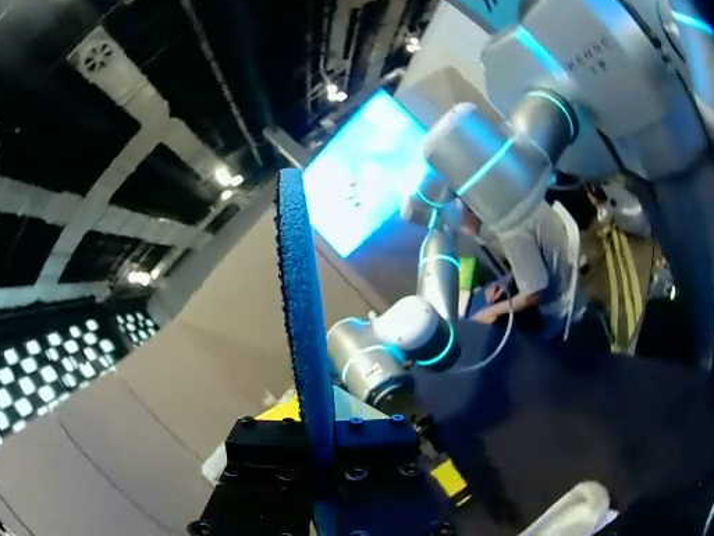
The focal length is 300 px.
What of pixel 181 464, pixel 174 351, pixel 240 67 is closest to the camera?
pixel 181 464

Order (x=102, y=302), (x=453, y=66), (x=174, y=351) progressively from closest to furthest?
1. (x=174, y=351)
2. (x=453, y=66)
3. (x=102, y=302)

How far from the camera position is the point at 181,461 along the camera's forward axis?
1668 millimetres

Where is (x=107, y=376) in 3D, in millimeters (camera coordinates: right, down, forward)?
(-1983, 880, 1617)

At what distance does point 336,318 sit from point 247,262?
882mm

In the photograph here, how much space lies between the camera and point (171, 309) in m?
6.959

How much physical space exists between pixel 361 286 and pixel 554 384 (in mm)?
1918

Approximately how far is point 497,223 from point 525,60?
1.058ft

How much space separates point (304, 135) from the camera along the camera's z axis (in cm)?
683.8

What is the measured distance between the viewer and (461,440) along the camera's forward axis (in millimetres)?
582

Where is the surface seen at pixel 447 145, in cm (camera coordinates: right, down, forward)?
(12.4, -16.2, 35.7)

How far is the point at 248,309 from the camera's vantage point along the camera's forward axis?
94.52 inches

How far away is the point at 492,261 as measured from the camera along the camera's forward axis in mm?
2076

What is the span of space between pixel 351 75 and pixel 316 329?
7.458 m

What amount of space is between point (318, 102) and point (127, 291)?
7165mm

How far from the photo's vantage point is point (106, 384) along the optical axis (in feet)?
5.087

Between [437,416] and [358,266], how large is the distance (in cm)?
168.2

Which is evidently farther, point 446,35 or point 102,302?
point 102,302

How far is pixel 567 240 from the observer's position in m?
0.913

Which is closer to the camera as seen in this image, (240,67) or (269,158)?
(240,67)

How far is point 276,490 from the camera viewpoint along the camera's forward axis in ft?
0.197

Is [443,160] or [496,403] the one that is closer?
[443,160]

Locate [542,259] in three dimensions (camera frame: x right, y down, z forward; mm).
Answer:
(688, -35, 935)
